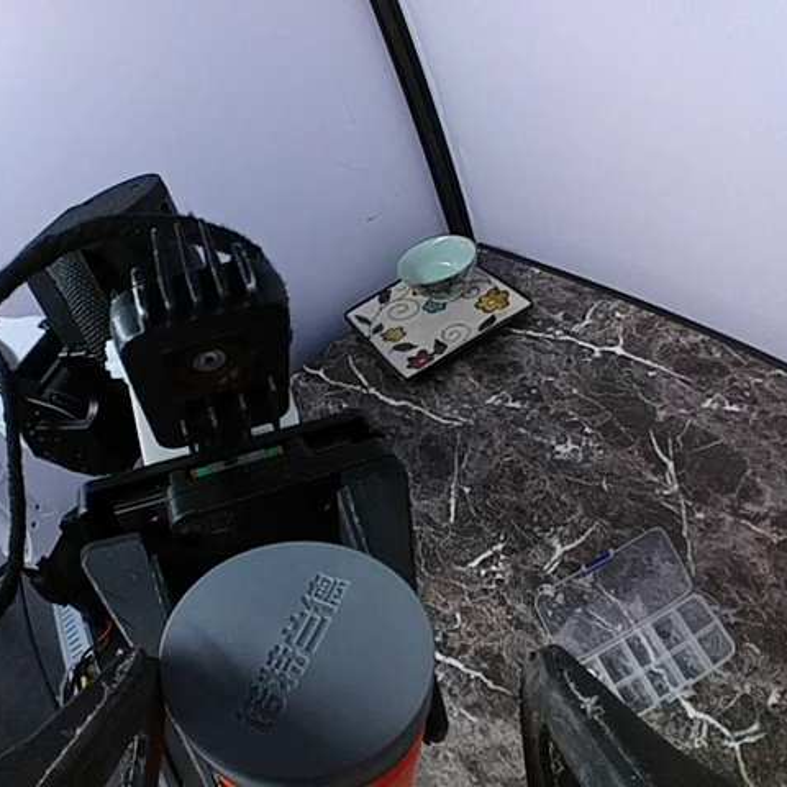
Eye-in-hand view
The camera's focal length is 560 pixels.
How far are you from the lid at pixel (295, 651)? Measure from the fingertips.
Around 1.0 centimetres, I'd say.
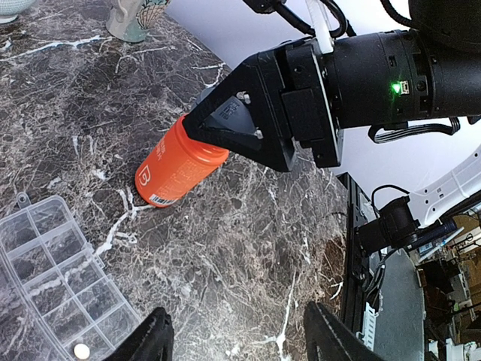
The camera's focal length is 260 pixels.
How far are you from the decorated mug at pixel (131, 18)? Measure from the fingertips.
Around 39.5 centimetres, I'd say.
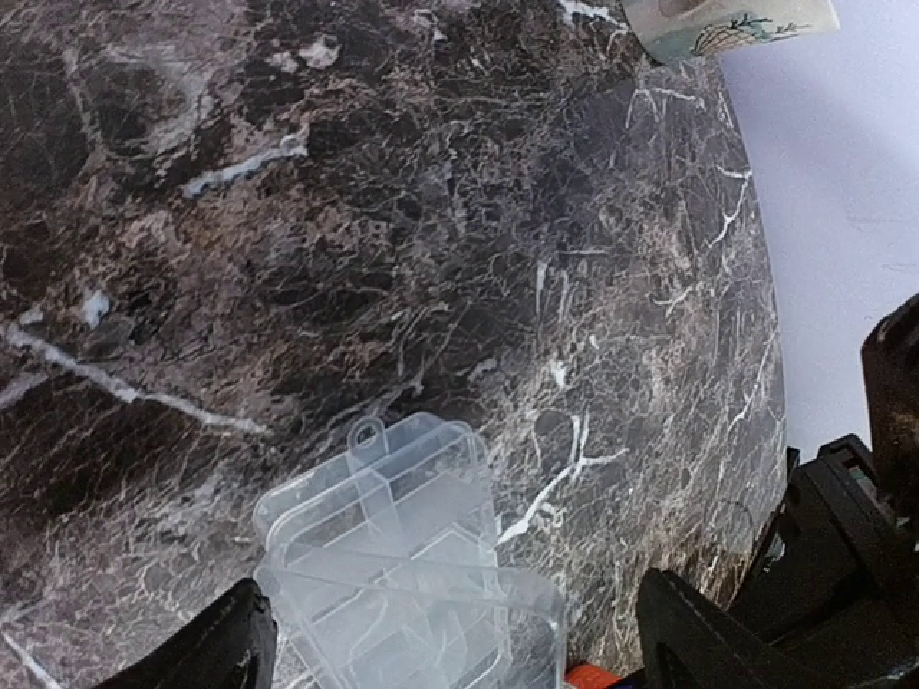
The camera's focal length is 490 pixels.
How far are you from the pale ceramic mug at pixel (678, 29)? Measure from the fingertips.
Around 34.4 centimetres, I'd say.
